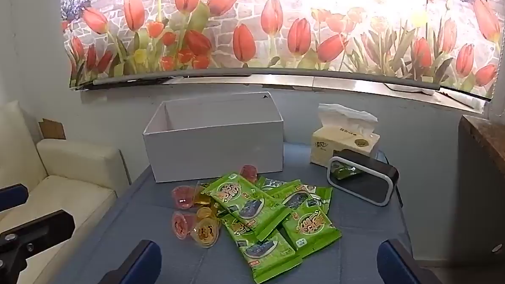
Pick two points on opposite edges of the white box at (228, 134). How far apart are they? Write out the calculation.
Actual span ≈ 28.2 cm
Endpoints: (144, 142), (282, 130)
Apparent span = √((282 - 144)² + (142 - 130)²) = 139 px
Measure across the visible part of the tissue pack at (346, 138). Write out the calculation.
Actual span ≈ 13.9 cm
Endpoints: (314, 132), (376, 145)
Apparent span = √((376 - 314)² + (145 - 132)²) = 63 px
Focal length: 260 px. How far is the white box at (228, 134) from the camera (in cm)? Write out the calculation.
Distance = focal length × actual span / apparent span = 260 × 28.2 / 139 = 52.7 cm
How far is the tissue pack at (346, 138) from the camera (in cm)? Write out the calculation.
Distance = focal length × actual span / apparent span = 260 × 13.9 / 63 = 57.4 cm
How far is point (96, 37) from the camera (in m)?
0.677
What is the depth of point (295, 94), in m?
0.709
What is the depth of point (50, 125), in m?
1.002
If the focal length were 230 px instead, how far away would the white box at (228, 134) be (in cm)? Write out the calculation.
Distance = focal length × actual span / apparent span = 230 × 28.2 / 139 = 46.7 cm
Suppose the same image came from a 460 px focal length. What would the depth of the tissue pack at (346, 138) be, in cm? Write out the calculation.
Distance = focal length × actual span / apparent span = 460 × 13.9 / 63 = 101.5 cm
